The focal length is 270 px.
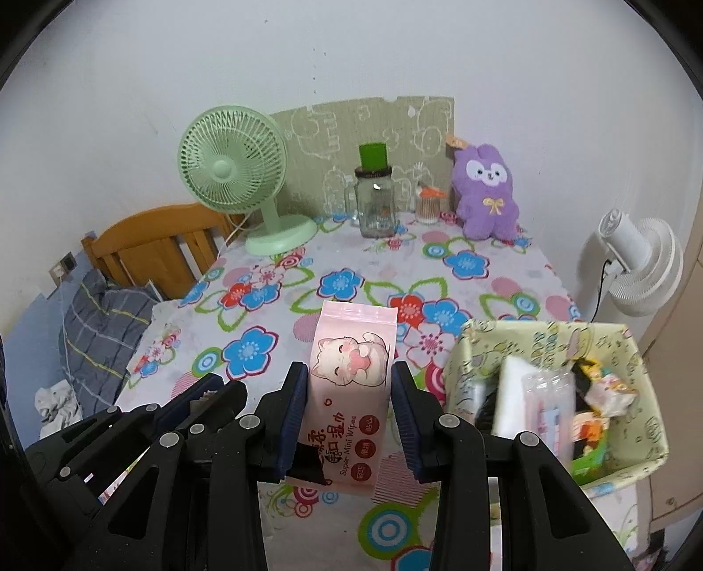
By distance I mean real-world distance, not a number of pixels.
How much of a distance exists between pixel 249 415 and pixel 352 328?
66 mm

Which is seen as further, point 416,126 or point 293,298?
point 416,126

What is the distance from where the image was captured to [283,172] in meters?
0.437

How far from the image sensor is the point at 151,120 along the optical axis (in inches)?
20.63

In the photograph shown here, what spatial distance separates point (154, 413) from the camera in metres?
0.095

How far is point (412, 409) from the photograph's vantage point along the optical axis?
83mm

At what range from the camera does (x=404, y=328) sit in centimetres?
34.5

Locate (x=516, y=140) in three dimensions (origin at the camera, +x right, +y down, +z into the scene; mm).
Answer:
(379, -340, 480)

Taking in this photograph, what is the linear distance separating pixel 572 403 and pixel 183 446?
0.239 m

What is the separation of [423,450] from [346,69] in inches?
25.35

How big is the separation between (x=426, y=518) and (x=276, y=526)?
13.4 centimetres

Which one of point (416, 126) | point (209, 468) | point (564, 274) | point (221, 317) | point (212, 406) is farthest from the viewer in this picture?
point (564, 274)

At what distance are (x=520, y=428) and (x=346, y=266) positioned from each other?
37.8 cm

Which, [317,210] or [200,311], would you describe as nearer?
[200,311]

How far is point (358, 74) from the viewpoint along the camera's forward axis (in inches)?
17.99

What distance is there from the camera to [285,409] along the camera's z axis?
3.24 inches

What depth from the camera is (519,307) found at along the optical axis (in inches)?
13.43

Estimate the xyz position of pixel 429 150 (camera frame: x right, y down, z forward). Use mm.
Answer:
(175, -306, 544)

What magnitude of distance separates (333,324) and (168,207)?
2.681ft

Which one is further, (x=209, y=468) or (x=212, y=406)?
(x=212, y=406)

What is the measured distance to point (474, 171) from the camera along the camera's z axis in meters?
0.475

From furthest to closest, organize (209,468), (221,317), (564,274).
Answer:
1. (564,274)
2. (221,317)
3. (209,468)

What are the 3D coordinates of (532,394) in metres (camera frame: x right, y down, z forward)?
(0.138, 0.080, 0.161)
